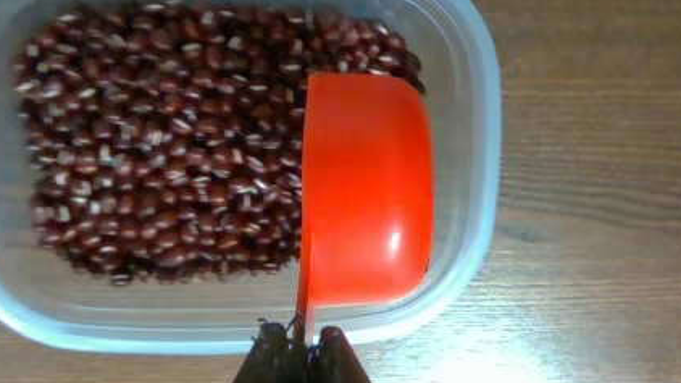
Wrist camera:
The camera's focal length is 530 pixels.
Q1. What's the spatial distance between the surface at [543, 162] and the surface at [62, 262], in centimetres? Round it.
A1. roughly 20 centimetres

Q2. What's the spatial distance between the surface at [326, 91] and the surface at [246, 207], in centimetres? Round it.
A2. roughly 6 centimetres

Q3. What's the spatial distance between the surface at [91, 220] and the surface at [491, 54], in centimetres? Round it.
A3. roughly 14 centimetres

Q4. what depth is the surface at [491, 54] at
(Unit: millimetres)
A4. Depth: 149 millimetres.

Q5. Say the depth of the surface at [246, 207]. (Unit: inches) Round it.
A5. It's roughly 7 inches from the lens.

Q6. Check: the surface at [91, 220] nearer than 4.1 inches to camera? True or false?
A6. False

